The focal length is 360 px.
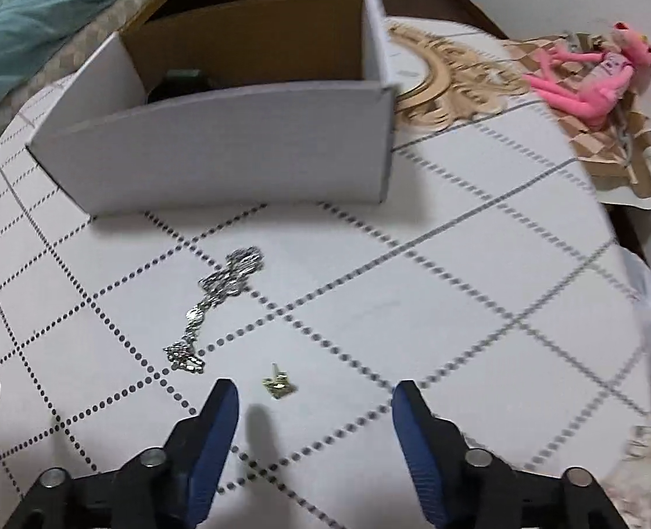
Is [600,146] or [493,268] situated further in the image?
[600,146]

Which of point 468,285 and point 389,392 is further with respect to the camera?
point 468,285

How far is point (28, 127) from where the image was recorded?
0.884 feet

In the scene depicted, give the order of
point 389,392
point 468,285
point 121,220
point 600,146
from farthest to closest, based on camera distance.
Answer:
1. point 600,146
2. point 121,220
3. point 468,285
4. point 389,392

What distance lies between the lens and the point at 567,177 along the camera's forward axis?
0.19m

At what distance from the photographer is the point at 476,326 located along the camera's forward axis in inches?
5.69

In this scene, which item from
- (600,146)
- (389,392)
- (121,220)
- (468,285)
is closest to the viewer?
(389,392)

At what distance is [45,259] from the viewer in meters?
0.18

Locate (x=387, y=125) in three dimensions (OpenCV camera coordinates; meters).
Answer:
(0.025, -0.055, 0.133)

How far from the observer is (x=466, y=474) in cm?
6.6

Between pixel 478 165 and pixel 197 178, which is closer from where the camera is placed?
pixel 197 178

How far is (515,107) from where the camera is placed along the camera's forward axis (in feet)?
0.72

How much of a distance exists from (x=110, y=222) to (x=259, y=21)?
0.514 feet

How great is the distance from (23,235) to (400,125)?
270 millimetres

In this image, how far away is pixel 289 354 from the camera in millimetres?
143

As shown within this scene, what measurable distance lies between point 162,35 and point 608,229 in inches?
12.27

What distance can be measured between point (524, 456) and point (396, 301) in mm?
88

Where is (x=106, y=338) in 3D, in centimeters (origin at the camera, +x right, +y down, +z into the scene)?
(-10.8, 3.4, 15.0)

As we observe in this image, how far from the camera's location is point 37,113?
0.28 m

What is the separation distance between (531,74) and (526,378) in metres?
0.77

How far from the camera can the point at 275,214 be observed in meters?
0.18

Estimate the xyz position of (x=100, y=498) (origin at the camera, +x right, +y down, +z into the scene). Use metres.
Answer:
(-0.052, 0.053, 0.058)

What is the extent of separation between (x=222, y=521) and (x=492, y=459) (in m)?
0.11
